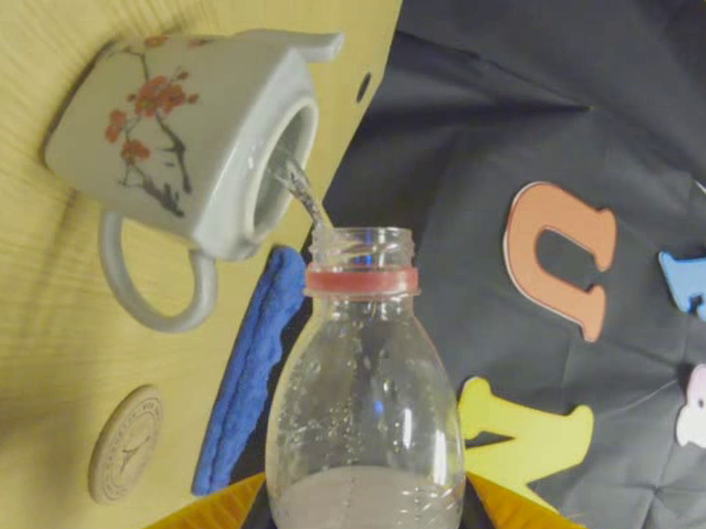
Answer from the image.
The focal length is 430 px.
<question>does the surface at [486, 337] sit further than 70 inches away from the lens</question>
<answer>No.</answer>
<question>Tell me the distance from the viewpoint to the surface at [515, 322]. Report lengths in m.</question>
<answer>About 0.762 meters.</answer>
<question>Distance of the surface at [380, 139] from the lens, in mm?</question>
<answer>About 854 millimeters.</answer>
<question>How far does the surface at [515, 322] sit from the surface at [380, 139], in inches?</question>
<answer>About 19.7 inches.</answer>
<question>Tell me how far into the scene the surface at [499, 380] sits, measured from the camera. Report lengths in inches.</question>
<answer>About 28.0 inches.</answer>
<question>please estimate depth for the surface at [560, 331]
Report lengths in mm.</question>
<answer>About 777 millimeters.</answer>
